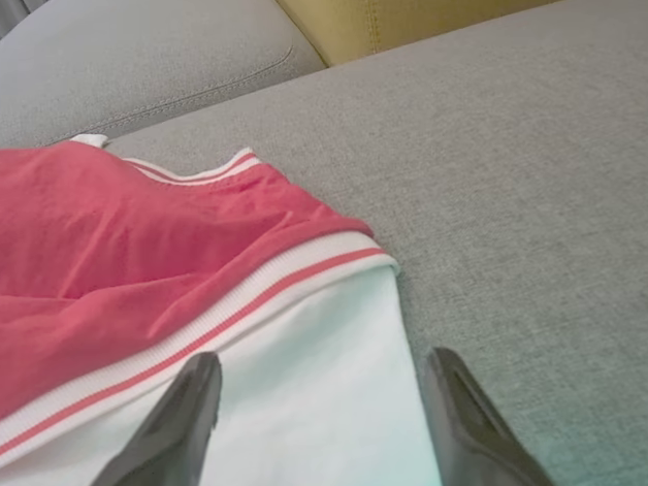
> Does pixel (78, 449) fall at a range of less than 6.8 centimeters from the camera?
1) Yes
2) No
2)
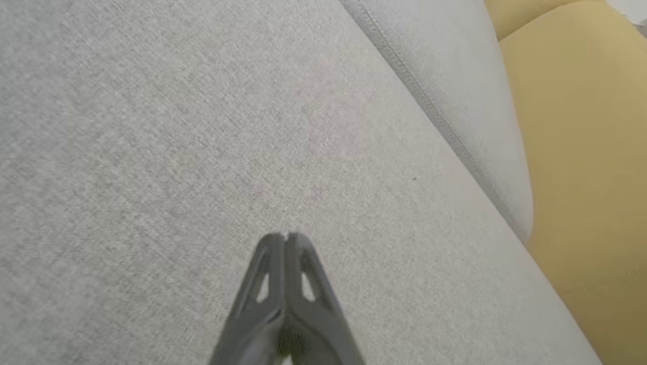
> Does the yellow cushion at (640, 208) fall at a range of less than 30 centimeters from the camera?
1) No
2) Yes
1)
